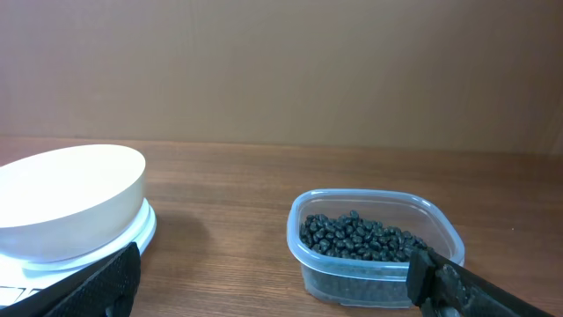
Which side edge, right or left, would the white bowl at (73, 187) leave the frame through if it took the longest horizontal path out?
Right.
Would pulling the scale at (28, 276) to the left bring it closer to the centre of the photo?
No.
